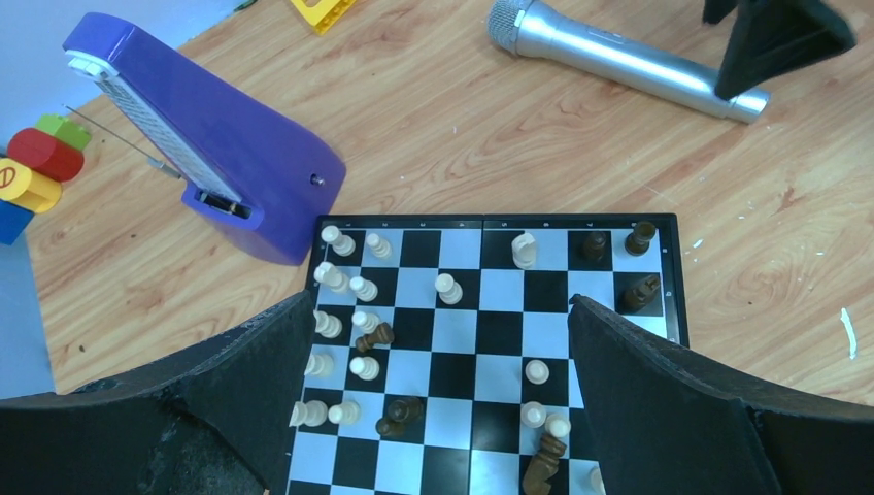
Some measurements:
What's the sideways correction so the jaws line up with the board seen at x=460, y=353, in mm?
right: 12 millimeters
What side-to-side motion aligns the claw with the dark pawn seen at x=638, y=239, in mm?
right: 133 millimeters
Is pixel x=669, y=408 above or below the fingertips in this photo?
below
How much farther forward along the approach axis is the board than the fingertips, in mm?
about 64 millimeters
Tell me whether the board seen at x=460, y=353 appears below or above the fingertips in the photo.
below
